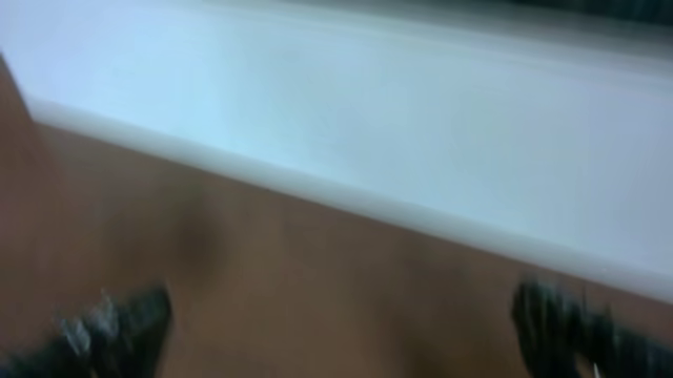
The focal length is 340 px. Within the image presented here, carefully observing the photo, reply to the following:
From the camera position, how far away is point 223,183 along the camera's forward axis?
738 mm

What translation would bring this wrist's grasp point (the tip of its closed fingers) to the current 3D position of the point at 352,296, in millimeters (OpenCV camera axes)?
(32, 141, 454)

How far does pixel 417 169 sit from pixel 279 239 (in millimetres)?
290

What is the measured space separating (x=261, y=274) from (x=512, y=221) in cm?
47.4

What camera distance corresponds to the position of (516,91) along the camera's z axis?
0.52 m

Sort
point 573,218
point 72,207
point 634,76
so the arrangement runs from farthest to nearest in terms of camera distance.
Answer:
point 72,207 → point 573,218 → point 634,76

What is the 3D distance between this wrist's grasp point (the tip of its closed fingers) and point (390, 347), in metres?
0.45

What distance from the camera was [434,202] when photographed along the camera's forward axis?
0.68 m

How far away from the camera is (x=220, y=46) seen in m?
0.62

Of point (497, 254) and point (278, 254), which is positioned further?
point (497, 254)

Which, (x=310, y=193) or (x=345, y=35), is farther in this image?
(x=310, y=193)

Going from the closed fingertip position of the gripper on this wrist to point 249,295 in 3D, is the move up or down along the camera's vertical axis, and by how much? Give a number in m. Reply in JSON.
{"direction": "down", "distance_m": 0.135}

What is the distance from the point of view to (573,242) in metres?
0.63

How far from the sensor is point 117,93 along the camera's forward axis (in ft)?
2.54

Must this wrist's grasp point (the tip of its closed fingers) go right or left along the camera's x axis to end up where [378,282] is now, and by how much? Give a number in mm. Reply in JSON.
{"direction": "right", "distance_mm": 75}

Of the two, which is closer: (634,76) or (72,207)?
(634,76)

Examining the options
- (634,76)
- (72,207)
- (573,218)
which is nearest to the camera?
(634,76)

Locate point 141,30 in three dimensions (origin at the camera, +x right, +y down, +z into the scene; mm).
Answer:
(-372, -304, 657)

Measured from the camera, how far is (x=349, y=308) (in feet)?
1.74

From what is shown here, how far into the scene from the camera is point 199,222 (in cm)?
64.4

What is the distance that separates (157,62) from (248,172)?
289 mm

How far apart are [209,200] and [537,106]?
60.9 centimetres

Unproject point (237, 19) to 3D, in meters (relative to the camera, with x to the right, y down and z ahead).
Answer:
(-0.165, -0.290, 0.585)

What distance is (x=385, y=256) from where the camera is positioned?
0.62m

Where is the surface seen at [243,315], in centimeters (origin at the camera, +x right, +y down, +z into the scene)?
(-13.4, 19.1, 50.7)

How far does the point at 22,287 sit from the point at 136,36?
48.2 cm

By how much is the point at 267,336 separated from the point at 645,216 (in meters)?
0.64
